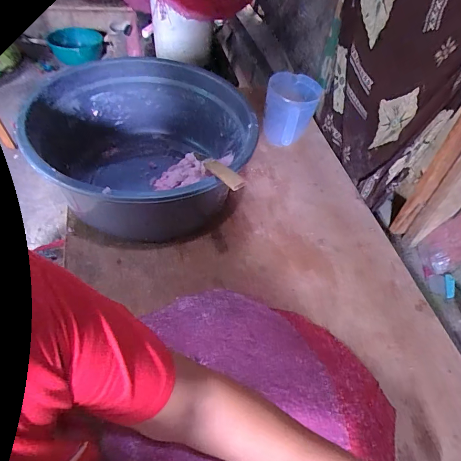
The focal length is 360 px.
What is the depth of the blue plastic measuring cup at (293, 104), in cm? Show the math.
Edges: (288, 71), (288, 146)
Real size ~ 18.2 cm
Size in pixels = 146 - 71 = 75 px
Distance from the camera = focal length * real size / size in pixels = 360 * 18.2 / 75 = 87.4 cm
